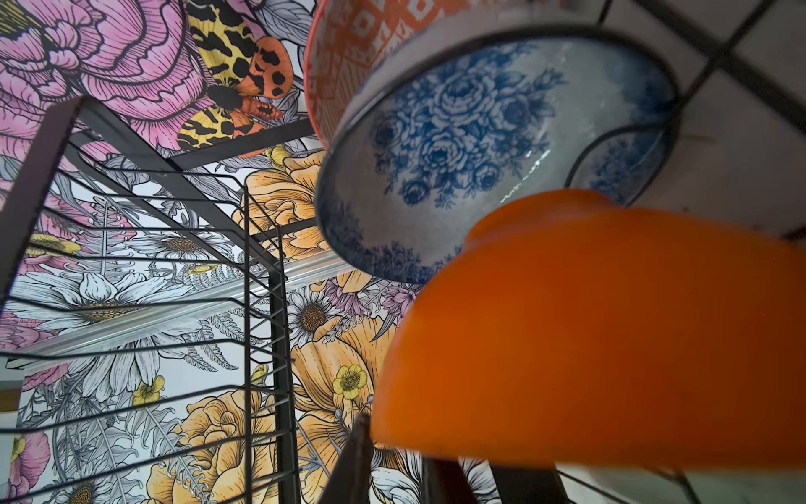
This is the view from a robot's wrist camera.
<question>Should the arm shift up or down, in the image from its camera, to be aimed at the orange-white bowl at 349,39? Answer in JSON.</question>
<answer>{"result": "up"}</answer>
<question>Lateral offset, tool tip to the orange-white bowl at 349,39 in cm? No need to be exact. Answer in JSON. Count right as positive.</question>
<answer>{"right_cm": -2}</answer>
